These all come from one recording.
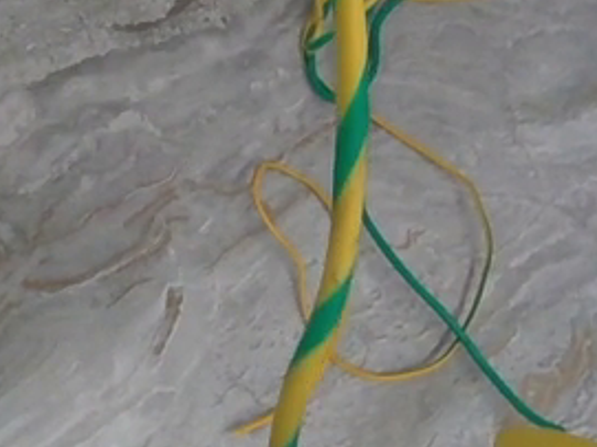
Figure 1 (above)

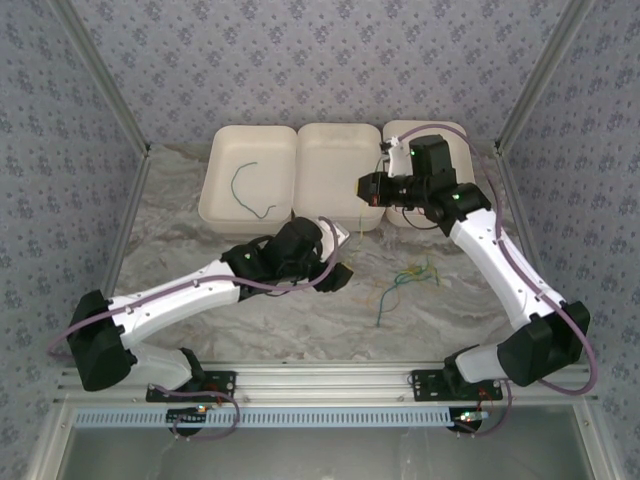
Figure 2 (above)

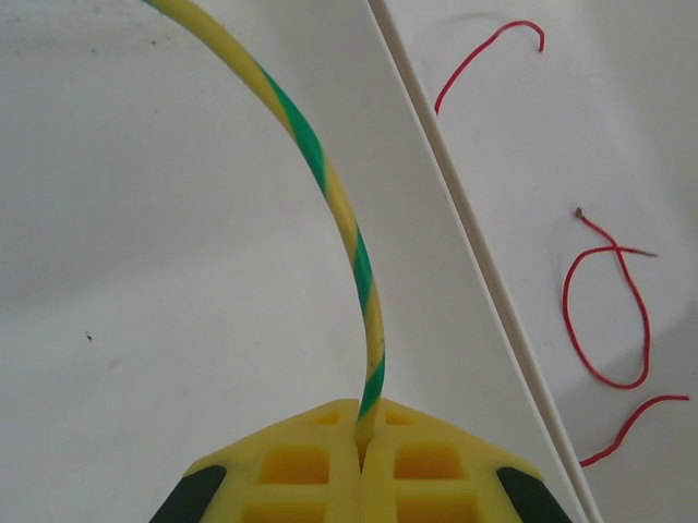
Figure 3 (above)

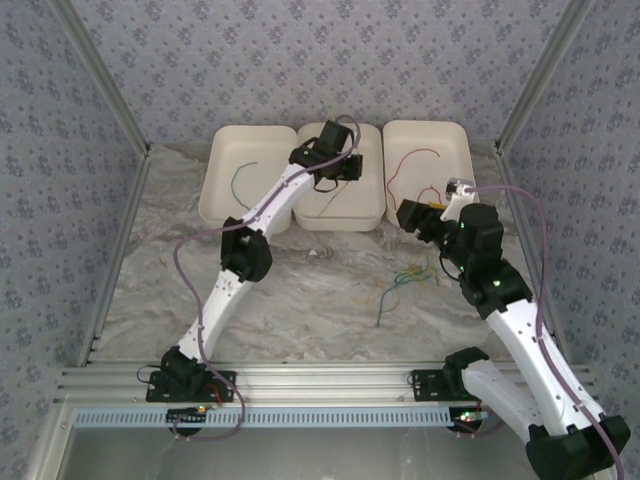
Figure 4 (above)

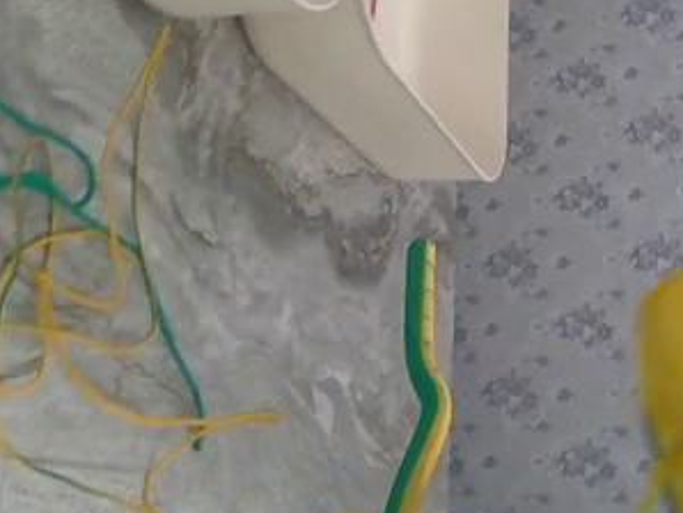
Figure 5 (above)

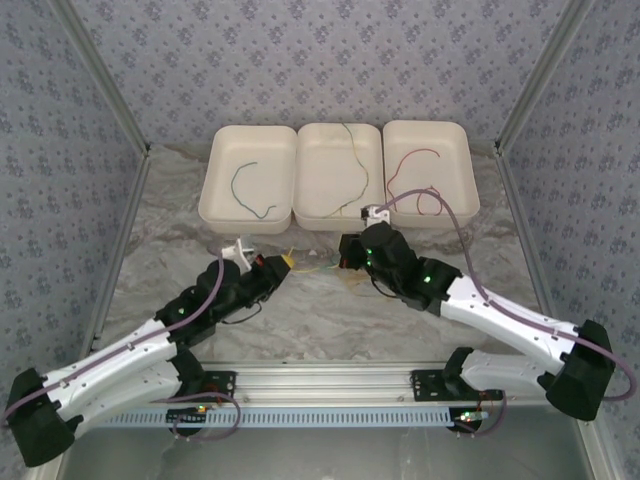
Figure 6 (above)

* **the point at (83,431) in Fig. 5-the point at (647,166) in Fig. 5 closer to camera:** point at (83,431) in Fig. 5
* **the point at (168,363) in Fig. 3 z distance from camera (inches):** 6.8
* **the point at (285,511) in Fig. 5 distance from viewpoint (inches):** 19.0
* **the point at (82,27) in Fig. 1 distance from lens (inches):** 12.5
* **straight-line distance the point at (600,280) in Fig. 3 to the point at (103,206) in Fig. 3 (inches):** 11.2
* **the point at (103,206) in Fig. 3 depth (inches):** 7.1
